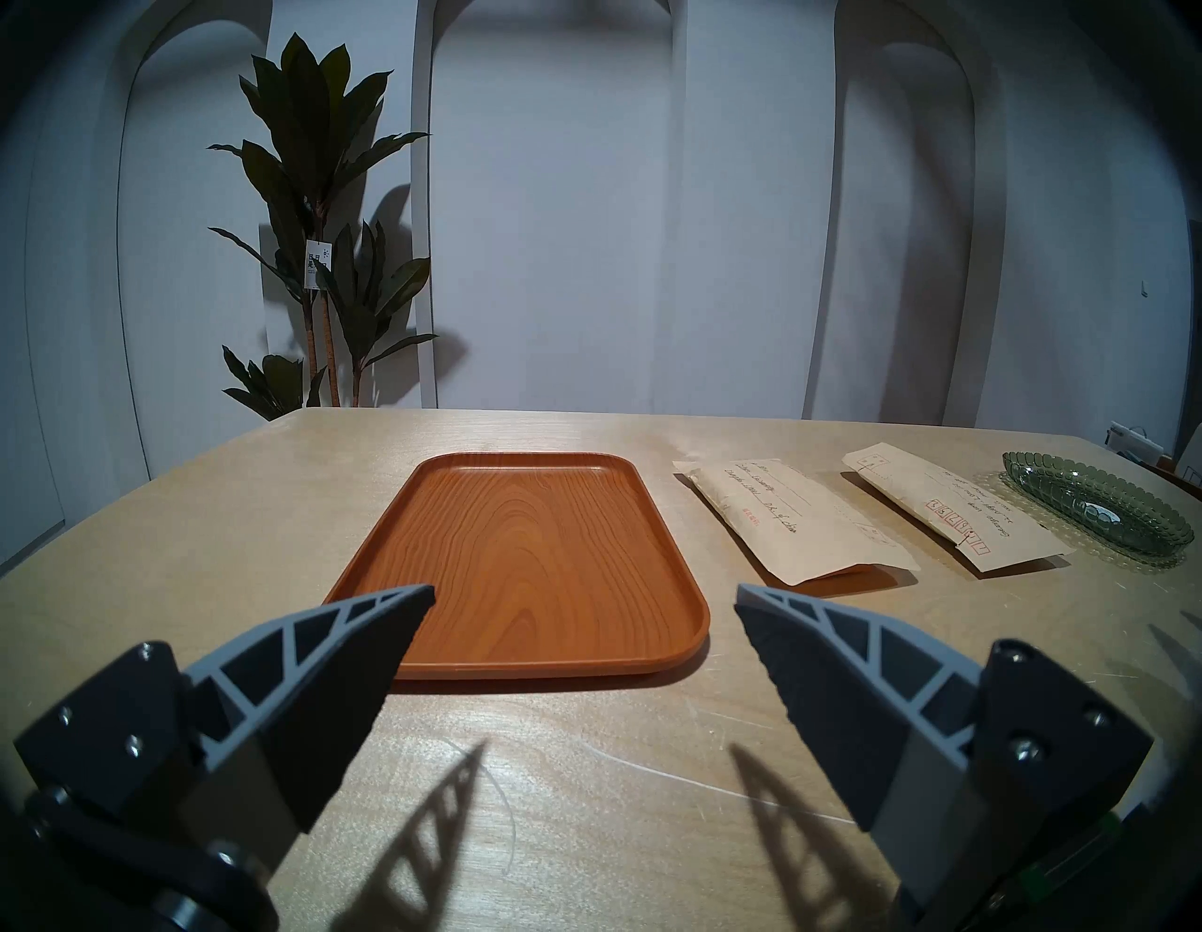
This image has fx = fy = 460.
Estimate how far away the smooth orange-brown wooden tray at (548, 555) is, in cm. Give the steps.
Physical size ≈ 17.2 cm
Edge pixels: (346, 567), (685, 563)
Size in pixels = √((685 - 346)² + (567 - 563)²) = 339 px
Distance from the camera = focal length × physical size / size in pixels = 460 × 17.2 / 339 = 23.3 cm
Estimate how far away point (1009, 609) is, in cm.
21.1
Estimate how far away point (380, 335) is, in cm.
131.3
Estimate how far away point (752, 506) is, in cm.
28.2
